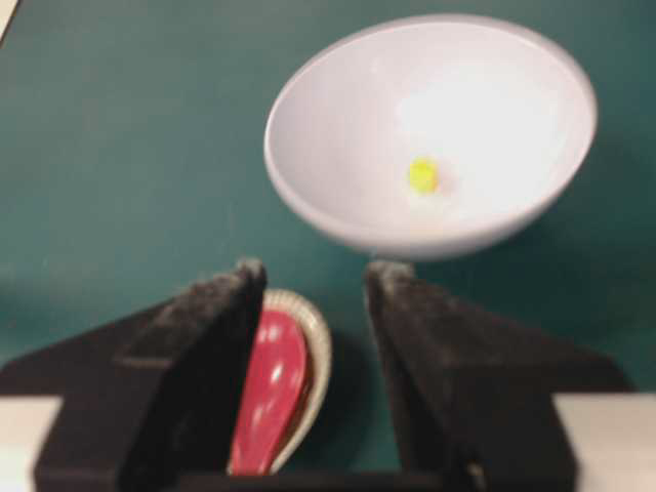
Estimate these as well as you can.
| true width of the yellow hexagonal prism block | 0.6 inches |
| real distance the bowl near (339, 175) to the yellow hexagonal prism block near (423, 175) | 1.8 inches |
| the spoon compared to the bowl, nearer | the spoon |
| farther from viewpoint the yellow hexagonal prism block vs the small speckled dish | the yellow hexagonal prism block |
